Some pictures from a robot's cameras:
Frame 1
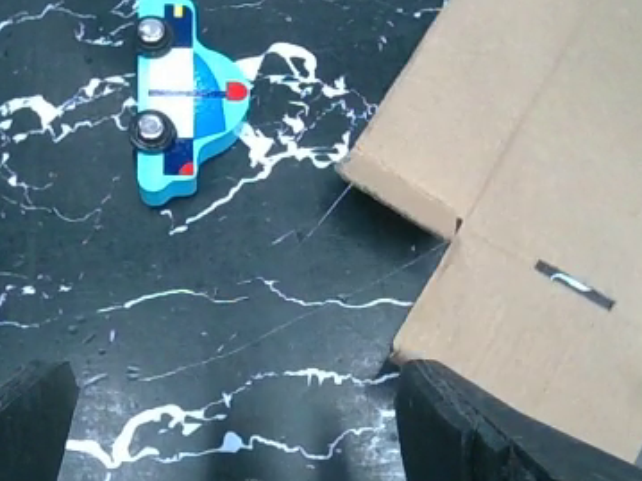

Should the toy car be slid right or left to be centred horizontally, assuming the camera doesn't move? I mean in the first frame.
right
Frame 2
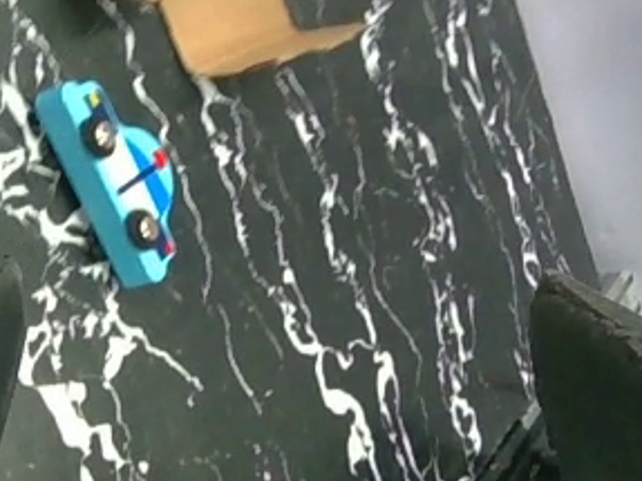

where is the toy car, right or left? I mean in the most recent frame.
left
